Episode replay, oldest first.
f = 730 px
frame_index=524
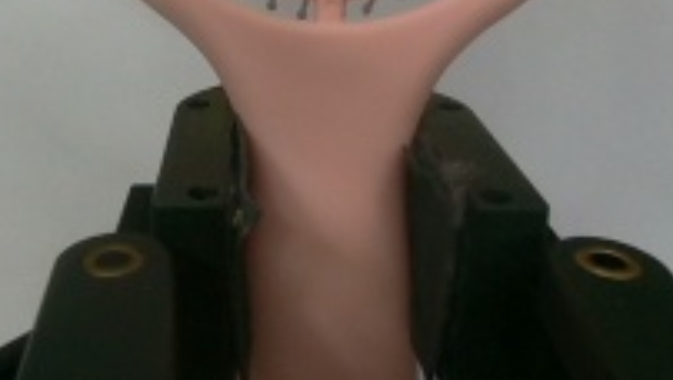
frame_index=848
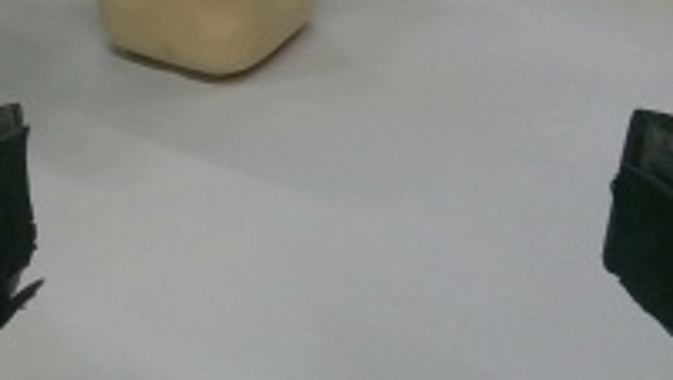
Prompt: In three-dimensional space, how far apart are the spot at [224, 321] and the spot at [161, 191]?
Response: It comes to 6.2 cm.

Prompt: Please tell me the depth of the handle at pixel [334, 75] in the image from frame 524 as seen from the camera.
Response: 7.3 cm or so.

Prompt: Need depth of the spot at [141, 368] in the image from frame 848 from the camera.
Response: I'd estimate 19.3 cm.

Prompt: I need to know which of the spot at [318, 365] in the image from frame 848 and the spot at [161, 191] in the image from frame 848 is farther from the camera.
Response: The spot at [161, 191] in the image from frame 848 is farther.

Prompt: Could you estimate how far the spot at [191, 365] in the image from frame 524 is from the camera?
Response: Maybe 6.6 cm.

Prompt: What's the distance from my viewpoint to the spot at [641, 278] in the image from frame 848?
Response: 10.0 cm or so.

